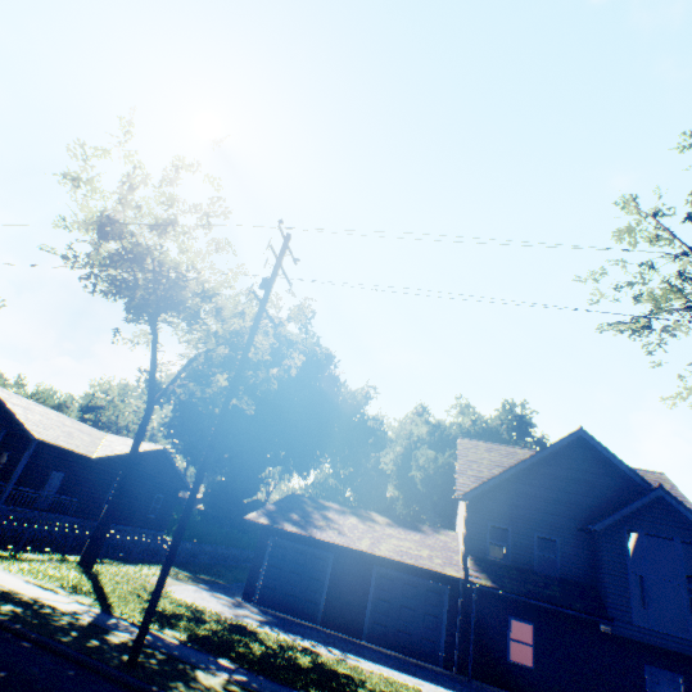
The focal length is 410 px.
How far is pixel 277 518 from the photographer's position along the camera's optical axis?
2216 cm

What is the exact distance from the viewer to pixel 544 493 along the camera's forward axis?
2077 centimetres

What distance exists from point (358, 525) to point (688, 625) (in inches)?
543

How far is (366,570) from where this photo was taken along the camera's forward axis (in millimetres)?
20538

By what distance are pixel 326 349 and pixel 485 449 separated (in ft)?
101

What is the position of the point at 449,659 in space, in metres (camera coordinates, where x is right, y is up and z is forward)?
(4.33, -13.23, 18.54)

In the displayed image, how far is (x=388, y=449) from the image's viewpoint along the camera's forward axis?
70244mm

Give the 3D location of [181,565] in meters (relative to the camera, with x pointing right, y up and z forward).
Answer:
(-10.51, -13.88, 26.44)

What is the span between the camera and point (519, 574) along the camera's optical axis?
62.9 feet

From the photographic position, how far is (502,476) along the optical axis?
21.0 meters

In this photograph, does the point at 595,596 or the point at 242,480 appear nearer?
the point at 595,596

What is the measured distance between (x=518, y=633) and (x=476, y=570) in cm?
1152

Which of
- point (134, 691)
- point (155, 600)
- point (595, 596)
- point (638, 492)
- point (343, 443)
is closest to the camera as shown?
point (134, 691)

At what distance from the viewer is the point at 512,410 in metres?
66.1

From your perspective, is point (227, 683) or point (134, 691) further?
point (227, 683)

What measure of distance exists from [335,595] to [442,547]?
5.89 meters

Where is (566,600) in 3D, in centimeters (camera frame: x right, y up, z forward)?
(896, -1034, 1800)

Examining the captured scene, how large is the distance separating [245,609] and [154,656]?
9.98m

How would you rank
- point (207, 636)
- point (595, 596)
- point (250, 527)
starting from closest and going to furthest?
1. point (207, 636)
2. point (595, 596)
3. point (250, 527)

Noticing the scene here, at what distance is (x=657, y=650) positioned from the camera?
57.9 ft

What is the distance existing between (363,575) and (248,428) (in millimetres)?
26736

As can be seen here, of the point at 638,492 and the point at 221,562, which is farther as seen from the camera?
the point at 221,562

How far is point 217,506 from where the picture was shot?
48.3 metres
